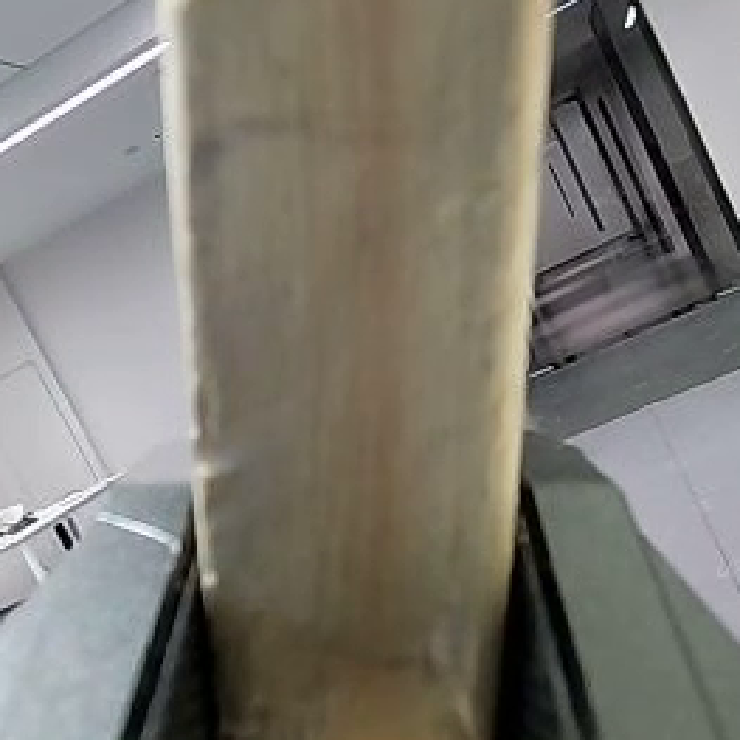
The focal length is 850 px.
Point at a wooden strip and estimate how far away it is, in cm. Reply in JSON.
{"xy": [355, 74], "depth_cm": 5.8}
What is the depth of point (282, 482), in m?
0.063
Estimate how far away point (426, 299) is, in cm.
6.1
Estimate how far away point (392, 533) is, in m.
0.063
